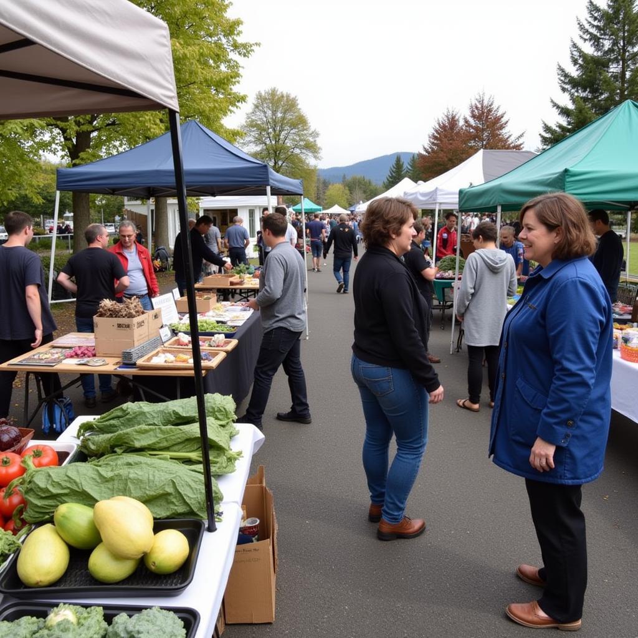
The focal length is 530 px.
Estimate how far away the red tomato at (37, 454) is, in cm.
231.6
